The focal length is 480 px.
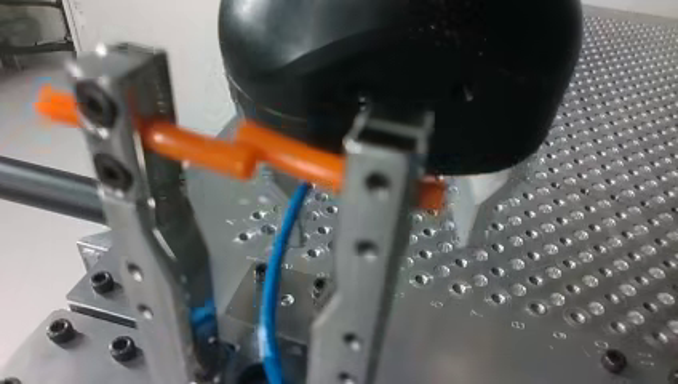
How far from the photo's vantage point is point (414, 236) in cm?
28.7

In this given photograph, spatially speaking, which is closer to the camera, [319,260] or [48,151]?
[319,260]

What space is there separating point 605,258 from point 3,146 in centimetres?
170.2

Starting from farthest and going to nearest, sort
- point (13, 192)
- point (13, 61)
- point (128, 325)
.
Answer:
1. point (13, 61)
2. point (13, 192)
3. point (128, 325)

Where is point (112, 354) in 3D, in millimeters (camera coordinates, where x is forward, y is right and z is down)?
(206, -97, 64)

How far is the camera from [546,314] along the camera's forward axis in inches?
9.76

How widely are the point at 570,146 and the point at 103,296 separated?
34.4 centimetres

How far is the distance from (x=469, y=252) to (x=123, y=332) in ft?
0.602

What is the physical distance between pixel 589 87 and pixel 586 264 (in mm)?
277

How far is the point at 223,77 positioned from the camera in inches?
60.04

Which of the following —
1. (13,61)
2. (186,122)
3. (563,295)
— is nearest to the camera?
(563,295)

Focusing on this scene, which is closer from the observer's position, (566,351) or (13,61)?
(566,351)

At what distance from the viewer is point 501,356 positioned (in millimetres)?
226

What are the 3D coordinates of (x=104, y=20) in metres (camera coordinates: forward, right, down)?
(1.500, -0.733, -0.561)

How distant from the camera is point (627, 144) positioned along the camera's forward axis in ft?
1.309

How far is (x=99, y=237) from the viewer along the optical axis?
283 millimetres

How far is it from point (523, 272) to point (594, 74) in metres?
0.342

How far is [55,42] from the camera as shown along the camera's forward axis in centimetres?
184.4

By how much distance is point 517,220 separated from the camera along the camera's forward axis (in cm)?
30.9

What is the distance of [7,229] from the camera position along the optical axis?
1.239 m

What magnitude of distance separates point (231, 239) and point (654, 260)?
24.8cm

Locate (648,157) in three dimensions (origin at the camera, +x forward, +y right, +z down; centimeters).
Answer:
(38.4, 24.0, -3.5)

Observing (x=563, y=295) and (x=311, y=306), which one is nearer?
(x=311, y=306)
